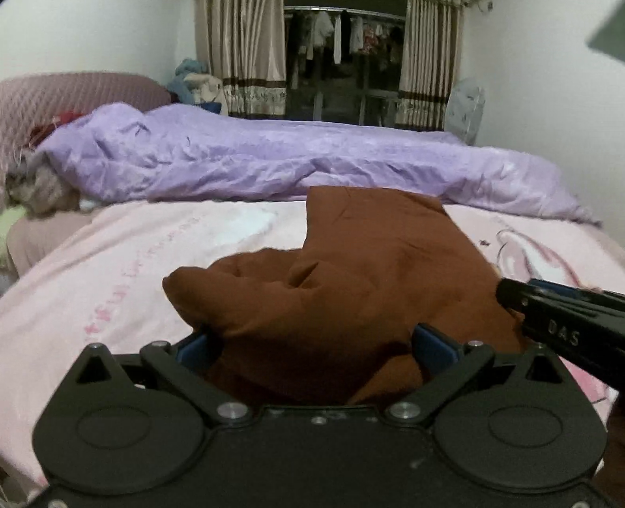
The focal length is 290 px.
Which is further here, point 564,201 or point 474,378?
point 564,201

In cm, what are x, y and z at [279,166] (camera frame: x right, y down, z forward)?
(-7.8, -20.8, 67.5)

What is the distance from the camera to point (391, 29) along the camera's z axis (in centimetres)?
246.2

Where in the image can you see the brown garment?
(352, 281)

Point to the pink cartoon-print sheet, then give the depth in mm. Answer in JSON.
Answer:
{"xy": [96, 273], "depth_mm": 362}

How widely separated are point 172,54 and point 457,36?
2742mm

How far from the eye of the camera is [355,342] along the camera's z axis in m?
0.118

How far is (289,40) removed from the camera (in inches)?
100.52

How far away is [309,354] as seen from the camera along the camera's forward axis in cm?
11.5

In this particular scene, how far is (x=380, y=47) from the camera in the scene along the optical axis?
265.4cm

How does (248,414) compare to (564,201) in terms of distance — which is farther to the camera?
(564,201)

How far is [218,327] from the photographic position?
0.386 ft

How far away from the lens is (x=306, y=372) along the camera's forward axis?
117mm

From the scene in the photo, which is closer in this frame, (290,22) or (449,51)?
(449,51)

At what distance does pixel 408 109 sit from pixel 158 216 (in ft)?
8.138

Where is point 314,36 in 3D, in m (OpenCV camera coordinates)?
(-0.001, -2.302, 2.484)

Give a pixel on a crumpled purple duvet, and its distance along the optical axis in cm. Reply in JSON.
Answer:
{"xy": [274, 163], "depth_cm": 68.9}

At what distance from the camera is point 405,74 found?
2223 mm

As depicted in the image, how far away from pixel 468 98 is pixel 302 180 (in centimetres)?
236.9

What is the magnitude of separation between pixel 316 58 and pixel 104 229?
3095 millimetres
